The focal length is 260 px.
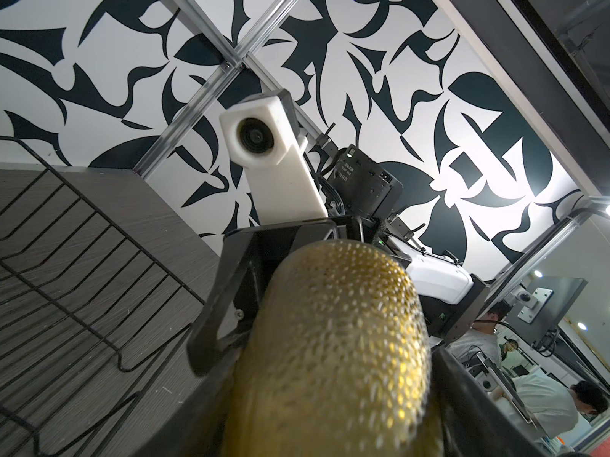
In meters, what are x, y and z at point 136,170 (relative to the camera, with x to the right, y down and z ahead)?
(-0.497, -0.164, 0.824)

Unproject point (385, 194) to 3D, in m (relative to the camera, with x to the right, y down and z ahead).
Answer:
(0.078, -0.031, 0.236)

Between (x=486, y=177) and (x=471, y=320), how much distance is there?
51.6cm

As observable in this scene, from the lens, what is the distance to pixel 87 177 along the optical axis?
2.066 feet

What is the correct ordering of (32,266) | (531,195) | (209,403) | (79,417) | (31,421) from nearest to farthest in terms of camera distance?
(209,403) → (31,421) → (79,417) → (32,266) → (531,195)

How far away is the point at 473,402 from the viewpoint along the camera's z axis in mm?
62

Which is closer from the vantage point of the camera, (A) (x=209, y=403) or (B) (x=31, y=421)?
(A) (x=209, y=403)

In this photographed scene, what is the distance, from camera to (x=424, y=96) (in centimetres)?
71.1

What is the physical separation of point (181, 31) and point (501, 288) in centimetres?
106.7

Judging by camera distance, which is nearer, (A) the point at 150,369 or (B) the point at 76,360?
(B) the point at 76,360

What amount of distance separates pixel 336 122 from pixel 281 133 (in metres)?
0.671

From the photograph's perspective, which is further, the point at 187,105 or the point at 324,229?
the point at 187,105

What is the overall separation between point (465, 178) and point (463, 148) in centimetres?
8.5

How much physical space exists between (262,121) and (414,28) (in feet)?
2.640

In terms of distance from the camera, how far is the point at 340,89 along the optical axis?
0.742 meters

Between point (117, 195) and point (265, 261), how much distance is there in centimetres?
64.6

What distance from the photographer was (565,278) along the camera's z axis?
65.7cm

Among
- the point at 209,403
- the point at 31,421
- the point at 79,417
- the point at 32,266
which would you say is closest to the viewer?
the point at 209,403

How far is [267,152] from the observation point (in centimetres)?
15.3

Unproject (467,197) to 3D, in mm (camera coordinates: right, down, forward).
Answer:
(507, -90, 738)

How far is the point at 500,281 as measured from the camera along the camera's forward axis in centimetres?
74.2

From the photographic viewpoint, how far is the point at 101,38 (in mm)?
486

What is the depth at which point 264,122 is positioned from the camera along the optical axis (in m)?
0.144
